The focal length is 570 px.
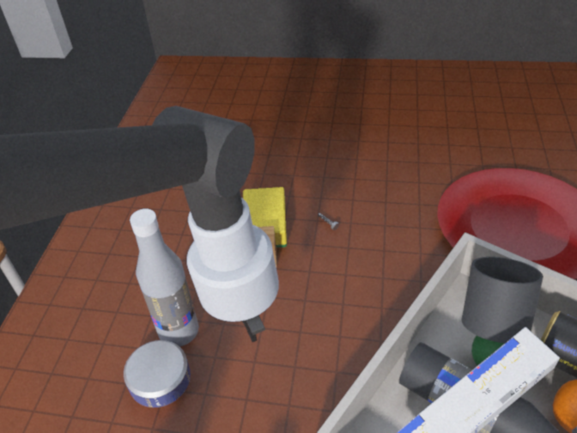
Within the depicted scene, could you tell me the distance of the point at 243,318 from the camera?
55.2 centimetres

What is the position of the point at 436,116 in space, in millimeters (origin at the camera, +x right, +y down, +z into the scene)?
(297, -201, 1165)

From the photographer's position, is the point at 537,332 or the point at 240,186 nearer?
the point at 240,186

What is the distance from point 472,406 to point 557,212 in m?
0.456

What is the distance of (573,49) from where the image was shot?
1.259 meters

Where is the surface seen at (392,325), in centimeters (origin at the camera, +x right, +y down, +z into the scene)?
(14.7, 15.4, 81.8)

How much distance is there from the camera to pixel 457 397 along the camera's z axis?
25.06 inches

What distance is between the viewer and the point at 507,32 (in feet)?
4.104

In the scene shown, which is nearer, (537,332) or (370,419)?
(370,419)

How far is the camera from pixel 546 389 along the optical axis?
2.422 feet

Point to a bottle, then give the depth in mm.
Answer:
[163,283], 708 mm

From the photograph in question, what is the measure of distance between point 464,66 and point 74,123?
188.9 centimetres

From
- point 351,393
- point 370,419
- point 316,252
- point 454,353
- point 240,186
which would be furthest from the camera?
point 316,252

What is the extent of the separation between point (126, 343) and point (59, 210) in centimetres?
56.4

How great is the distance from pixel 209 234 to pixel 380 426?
37.7 centimetres

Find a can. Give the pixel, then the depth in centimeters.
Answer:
(157, 374), 73.7 centimeters

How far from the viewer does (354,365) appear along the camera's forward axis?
775 mm

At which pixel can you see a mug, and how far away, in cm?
[501,299], 68.1 cm

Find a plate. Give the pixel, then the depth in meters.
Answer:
[527,218], 0.948 meters

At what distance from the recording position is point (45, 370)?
786mm

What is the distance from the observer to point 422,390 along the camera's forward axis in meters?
0.699
